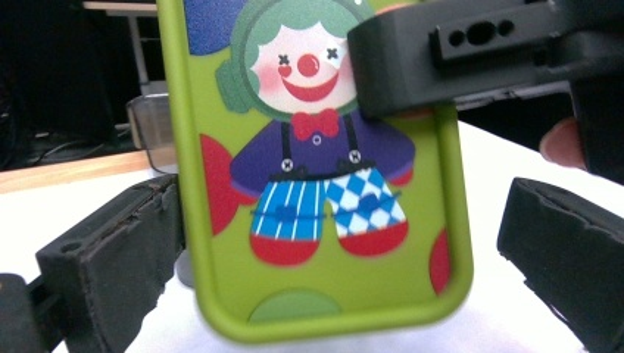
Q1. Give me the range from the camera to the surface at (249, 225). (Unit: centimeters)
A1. roughly 8.7 centimeters

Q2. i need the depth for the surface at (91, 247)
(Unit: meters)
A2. roughly 0.062 meters

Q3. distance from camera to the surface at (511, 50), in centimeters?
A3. roughly 6.3 centimeters

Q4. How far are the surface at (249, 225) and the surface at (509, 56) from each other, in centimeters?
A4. roughly 7.2 centimeters

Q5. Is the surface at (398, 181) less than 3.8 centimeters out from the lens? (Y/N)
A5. N

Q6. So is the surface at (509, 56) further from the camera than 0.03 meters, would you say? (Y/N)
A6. Y

